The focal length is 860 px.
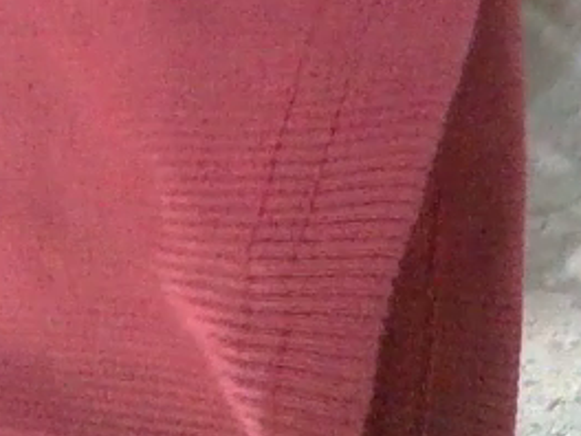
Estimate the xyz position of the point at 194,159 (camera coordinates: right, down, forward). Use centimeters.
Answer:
(-1.1, -0.7, 9.9)

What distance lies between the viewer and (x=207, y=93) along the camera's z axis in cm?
10.0

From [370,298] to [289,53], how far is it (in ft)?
0.098

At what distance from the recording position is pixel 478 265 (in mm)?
100

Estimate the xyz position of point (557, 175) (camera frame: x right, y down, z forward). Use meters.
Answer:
(0.034, -0.005, 0.108)

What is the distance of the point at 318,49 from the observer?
0.311 feet

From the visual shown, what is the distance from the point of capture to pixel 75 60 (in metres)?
0.108

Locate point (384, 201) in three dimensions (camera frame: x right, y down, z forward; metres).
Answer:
(0.009, -0.002, 0.087)

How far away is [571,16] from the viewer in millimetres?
99

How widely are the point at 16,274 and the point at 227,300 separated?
4.0cm

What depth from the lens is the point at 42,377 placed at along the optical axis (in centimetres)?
11.8

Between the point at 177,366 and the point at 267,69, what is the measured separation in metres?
0.040

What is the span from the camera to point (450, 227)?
98 mm

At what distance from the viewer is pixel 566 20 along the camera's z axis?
10.0cm

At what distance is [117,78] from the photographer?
106 millimetres

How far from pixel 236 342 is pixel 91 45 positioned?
0.042 metres
